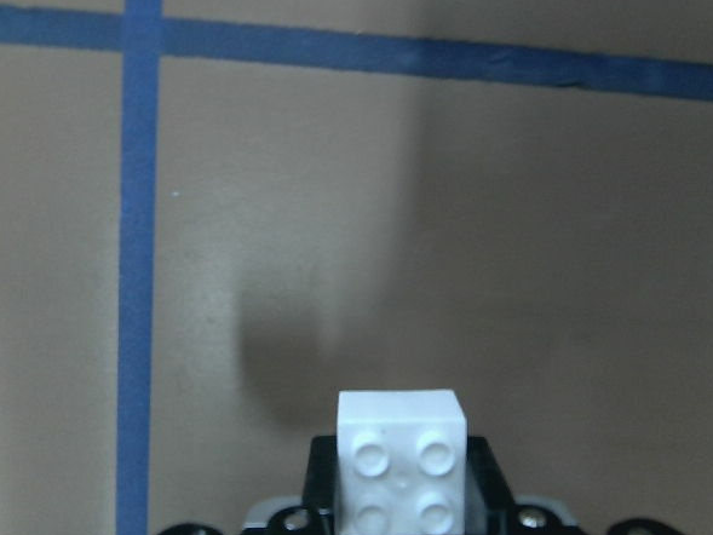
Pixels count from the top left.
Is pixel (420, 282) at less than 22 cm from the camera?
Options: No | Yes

Yes

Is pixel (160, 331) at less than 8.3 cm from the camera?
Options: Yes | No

No

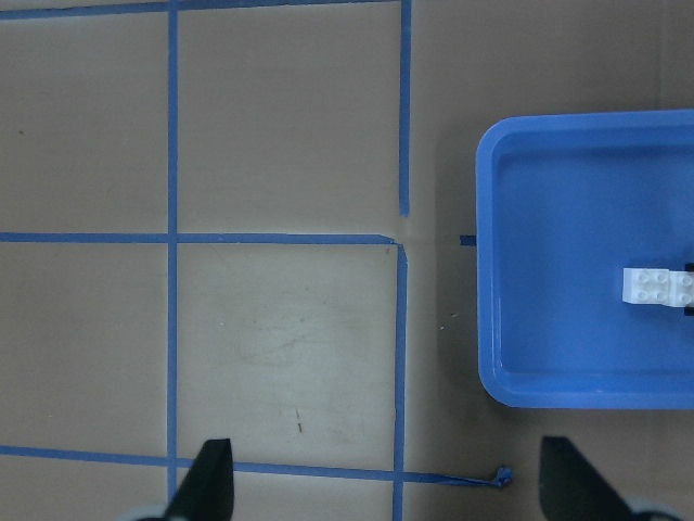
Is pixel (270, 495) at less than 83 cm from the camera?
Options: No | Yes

Yes

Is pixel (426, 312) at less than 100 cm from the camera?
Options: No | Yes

Yes

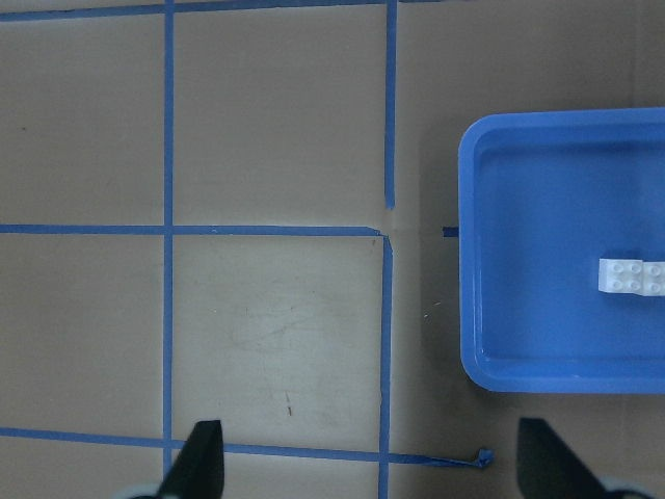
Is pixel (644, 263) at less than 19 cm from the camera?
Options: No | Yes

No

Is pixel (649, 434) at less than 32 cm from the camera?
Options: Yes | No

No

